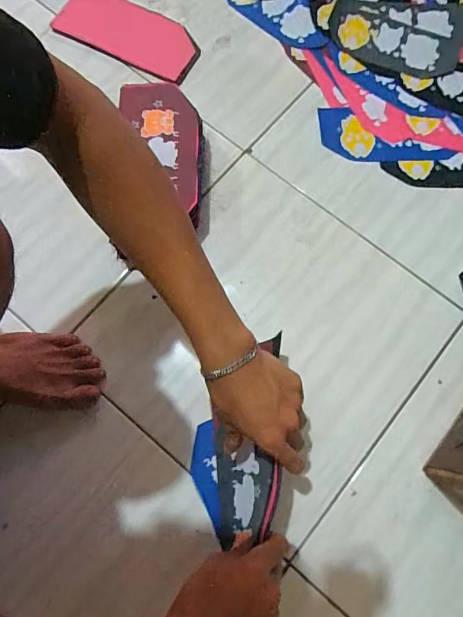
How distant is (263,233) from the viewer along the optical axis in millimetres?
588

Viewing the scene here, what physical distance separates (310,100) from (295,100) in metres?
0.023

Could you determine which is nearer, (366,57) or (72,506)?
(72,506)

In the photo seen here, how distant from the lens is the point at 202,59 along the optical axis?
0.690 metres

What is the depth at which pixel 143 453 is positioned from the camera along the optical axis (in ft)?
1.693

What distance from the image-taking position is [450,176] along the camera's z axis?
2.015 feet

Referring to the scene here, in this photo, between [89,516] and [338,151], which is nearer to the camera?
[89,516]

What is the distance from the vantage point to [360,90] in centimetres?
66.0

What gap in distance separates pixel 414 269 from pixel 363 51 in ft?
1.274

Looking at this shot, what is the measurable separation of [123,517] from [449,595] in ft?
1.302

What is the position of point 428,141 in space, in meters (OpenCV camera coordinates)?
(0.306, -0.260, 0.628)

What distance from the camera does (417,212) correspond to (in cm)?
59.9

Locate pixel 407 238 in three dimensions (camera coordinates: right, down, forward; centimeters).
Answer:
(25.7, -10.2, 58.6)

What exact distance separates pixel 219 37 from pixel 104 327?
1.699 ft

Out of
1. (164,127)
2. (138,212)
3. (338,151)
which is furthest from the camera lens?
(338,151)

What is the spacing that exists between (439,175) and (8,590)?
791mm

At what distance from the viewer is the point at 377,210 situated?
23.70 inches

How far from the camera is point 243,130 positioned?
0.641 m

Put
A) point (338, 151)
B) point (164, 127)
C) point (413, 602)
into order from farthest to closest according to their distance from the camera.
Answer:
point (338, 151) > point (164, 127) > point (413, 602)

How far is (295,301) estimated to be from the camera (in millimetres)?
563

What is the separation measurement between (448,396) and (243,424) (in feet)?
1.047

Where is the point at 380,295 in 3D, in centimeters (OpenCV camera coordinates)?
(20.7, -1.8, 55.9)
